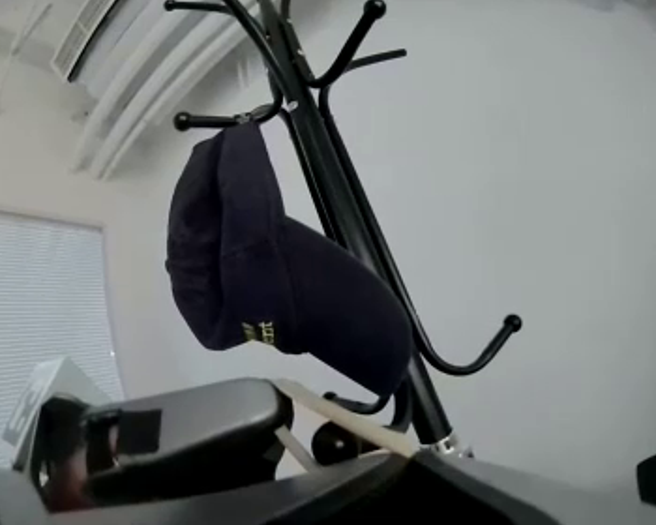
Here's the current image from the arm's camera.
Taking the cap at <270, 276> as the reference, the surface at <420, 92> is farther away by 742 mm.
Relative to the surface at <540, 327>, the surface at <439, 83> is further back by 275 mm.
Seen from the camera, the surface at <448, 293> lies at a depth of 781 mm.
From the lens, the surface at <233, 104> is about 1548 mm away.
